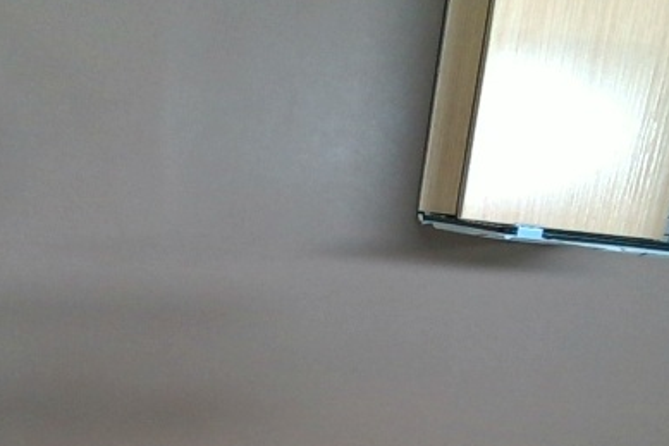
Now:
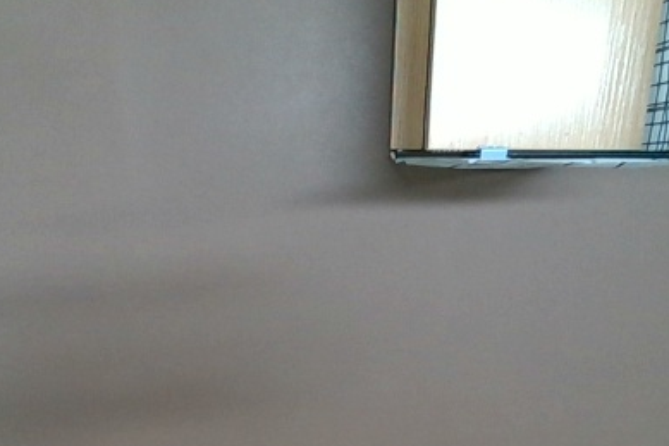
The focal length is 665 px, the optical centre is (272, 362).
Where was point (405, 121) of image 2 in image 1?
[435, 186]
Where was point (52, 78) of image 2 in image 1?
[99, 108]
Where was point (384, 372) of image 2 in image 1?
[390, 425]
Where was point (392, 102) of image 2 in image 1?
[425, 166]
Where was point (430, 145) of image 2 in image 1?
[464, 215]
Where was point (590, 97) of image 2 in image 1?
[619, 185]
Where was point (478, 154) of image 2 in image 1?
[515, 230]
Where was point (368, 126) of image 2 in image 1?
[399, 187]
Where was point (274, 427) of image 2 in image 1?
out of view
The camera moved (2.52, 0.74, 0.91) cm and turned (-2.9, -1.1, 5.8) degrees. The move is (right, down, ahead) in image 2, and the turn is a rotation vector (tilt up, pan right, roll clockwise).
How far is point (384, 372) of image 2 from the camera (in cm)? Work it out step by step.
In image 1: (390, 425)
Lens distortion: small
Corrected for the turn = (390, 425) rotated by (2.9, 1.1, -5.8) degrees = (407, 379)
Shift in x = 407 - 384 = 23 px
Pixels from centre = 407 - 272 = 135 px
Depth = (focal length · move right - pixels from centre · move ahead) / shift = (665 · 2.52 - 135 · 0.91) / 23 = (1675.8 - 122.85) / 23 = 1552.95 / 23 = 67.5 cm
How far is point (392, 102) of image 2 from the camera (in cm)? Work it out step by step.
In image 1: (425, 166)
Lens distortion: small
Corrected for the turn = (425, 166) rotated by (2.9, 1.1, -5.8) degrees = (418, 112)
Shift in x = 418 - 392 = 26 px
Pixels from centre = 418 - 272 = 146 px
Depth = (focal length · move right - pixels from centre · move ahead) / shift = (665 · 2.52 - 146 · 0.91) / 26 = (1675.8 - 132.86) / 26 = 1542.94 / 26 = 59.3 cm
